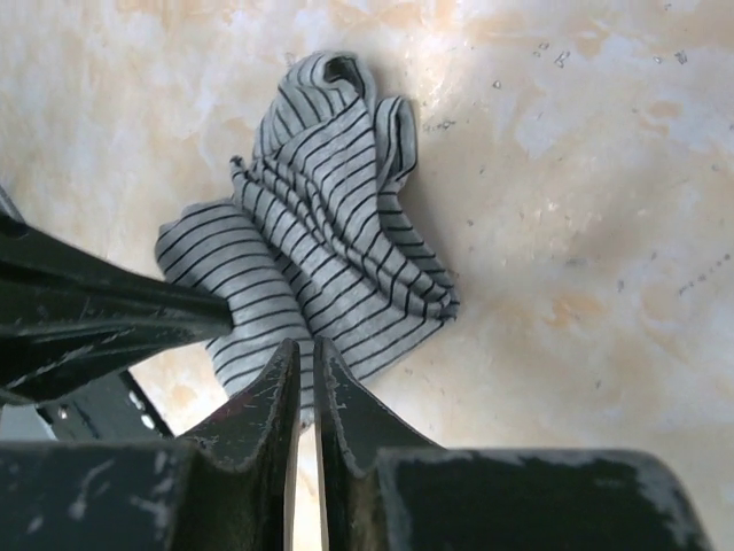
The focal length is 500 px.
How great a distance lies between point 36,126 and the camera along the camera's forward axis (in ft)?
1.062

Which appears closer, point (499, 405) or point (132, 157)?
point (499, 405)

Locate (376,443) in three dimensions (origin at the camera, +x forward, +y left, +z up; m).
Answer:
(0.075, -0.001, -0.025)

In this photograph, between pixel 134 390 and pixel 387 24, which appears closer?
pixel 387 24

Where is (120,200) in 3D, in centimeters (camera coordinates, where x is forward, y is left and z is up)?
(27.9, 14.5, 4.4)

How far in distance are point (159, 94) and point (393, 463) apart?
259 mm

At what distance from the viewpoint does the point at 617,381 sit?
0.152 m

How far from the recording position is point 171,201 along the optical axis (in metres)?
0.253

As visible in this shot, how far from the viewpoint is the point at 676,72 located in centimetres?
13.4

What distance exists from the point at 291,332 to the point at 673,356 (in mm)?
118

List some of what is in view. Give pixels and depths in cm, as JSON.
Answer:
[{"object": "underwear", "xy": [328, 253], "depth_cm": 17.4}]

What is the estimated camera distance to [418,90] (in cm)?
17.1

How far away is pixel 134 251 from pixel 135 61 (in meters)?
0.104

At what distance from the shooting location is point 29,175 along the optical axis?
0.339 m

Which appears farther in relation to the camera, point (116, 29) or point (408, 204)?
point (116, 29)

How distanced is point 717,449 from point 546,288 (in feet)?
0.199

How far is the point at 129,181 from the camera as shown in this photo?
0.890 ft

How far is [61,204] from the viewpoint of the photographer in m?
0.320
